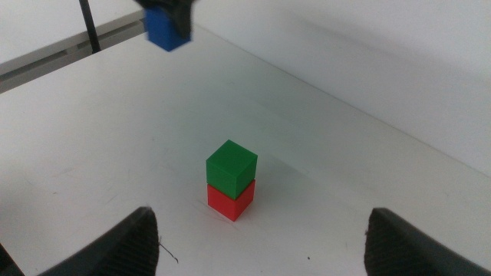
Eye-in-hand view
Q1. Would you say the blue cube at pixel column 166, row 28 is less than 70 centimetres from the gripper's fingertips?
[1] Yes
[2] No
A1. 1

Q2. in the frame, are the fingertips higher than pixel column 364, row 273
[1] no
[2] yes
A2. 2

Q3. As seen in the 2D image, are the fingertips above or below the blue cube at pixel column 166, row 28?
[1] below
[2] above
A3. 1

